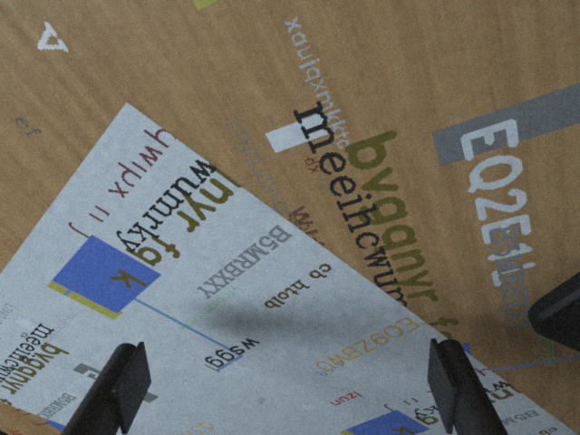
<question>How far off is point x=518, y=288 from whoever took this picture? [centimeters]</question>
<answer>roughly 15.8 centimeters</answer>
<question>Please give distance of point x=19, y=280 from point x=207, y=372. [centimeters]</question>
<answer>roughly 9.1 centimeters</answer>
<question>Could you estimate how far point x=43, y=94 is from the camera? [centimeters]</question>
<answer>roughly 11.8 centimeters</answer>
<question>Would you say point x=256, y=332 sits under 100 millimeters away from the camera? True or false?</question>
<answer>false</answer>
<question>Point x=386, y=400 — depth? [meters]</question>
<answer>roughly 0.215 meters</answer>
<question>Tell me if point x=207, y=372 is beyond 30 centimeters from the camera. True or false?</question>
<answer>false</answer>
